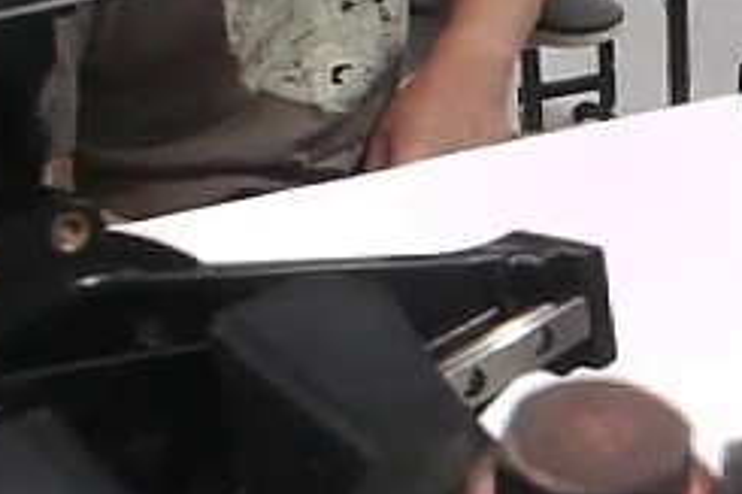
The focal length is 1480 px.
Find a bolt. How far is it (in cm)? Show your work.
Location: (595, 453)
Opposite edges: (498, 472), (692, 472)
Size in the image = 692 - 498 = 194 px
Physical size ≈ 1.4 cm
Depth = focal length * physical size / size in the image = 1480 * 1.4 / 194 = 10.7 cm
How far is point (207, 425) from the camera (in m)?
0.194
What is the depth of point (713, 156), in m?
0.778
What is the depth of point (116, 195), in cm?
79.8
